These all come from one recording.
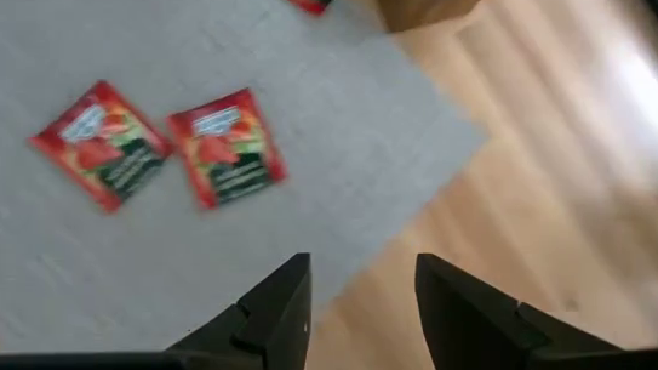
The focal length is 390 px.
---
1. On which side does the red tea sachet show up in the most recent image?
Left.
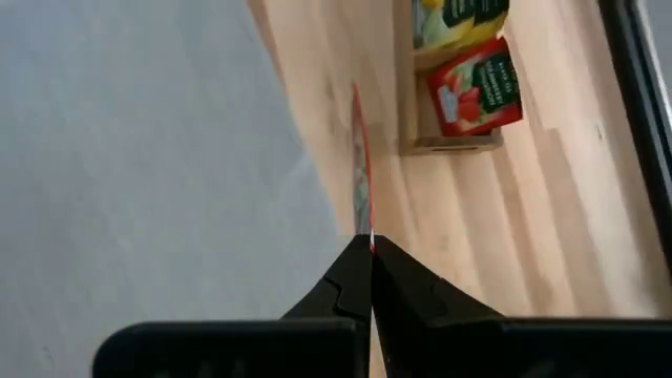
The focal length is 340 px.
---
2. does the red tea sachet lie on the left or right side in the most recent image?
Right.
